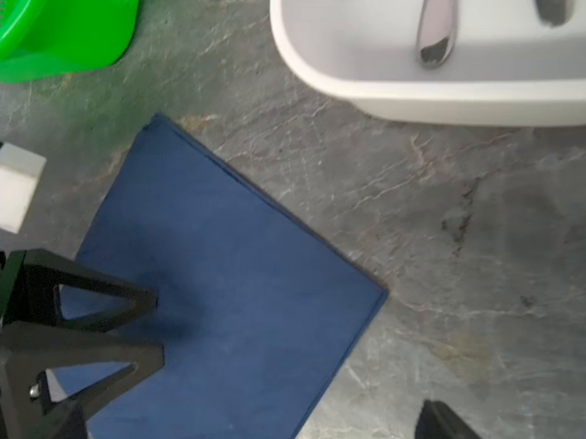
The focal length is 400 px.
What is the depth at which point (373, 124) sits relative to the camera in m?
0.218

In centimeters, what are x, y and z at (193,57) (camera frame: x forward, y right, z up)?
(28.1, -7.3, 11.0)

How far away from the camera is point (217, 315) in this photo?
0.243m

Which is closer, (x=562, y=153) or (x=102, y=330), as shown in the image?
(x=562, y=153)

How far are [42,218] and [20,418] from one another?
0.205 metres

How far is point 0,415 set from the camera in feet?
0.582

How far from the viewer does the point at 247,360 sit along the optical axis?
23.2 cm

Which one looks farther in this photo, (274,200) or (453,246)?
(274,200)

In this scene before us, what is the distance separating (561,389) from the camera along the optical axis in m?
0.174

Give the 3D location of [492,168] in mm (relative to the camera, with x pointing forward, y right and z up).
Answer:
(193, 89, 22)

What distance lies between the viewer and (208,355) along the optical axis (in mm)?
243

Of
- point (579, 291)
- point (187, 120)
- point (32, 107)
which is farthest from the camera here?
point (32, 107)

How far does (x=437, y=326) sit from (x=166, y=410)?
0.555 ft

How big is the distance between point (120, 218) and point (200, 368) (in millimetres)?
121

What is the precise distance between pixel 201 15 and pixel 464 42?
0.590ft

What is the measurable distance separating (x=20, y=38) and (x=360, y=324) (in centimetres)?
24.8

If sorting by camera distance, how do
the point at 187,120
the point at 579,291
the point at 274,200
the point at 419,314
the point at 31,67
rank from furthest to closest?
the point at 31,67 → the point at 187,120 → the point at 274,200 → the point at 419,314 → the point at 579,291

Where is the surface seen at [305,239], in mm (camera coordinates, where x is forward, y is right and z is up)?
(225, 6, -10)

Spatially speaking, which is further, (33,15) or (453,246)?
(33,15)

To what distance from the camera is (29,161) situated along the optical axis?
0.570ft

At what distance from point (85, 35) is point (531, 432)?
33.1cm

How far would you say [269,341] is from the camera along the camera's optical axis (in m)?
0.227

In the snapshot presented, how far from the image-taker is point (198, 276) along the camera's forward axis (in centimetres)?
25.3
